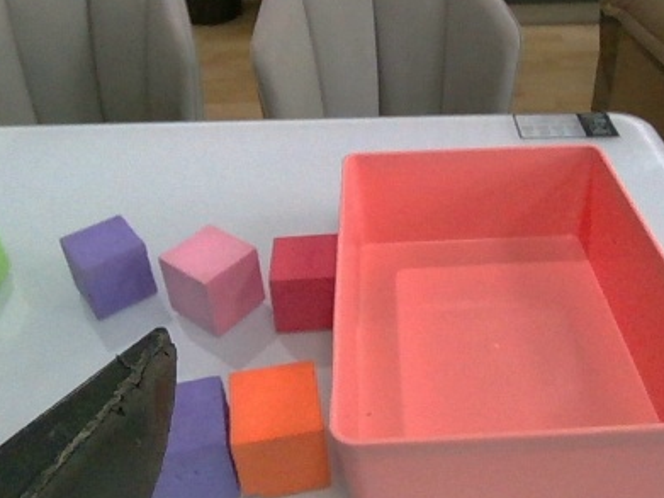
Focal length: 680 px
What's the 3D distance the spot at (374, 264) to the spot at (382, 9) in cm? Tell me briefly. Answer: My estimate is 70.1 centimeters.
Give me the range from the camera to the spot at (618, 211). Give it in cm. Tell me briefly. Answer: The spot at (618, 211) sits about 55.1 centimeters away.
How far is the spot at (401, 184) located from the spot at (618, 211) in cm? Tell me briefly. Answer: 19.7 centimeters or so.
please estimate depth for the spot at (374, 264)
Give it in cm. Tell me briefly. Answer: It's 64.7 centimeters away.
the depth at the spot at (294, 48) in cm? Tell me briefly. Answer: Maybe 114.7 centimeters.
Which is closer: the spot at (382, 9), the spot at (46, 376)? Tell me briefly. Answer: Looks like the spot at (46, 376).
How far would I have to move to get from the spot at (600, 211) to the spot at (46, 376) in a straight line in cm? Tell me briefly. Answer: Looks like 48.9 centimeters.
